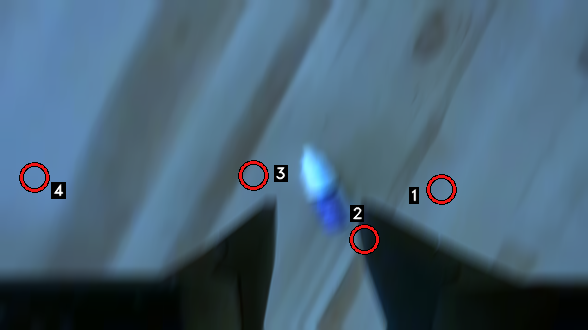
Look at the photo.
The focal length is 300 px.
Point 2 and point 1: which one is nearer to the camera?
point 2

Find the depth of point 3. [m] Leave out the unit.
0.187

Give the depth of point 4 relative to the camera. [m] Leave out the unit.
0.170

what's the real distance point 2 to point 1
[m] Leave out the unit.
0.131

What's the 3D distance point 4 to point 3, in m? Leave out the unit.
0.126

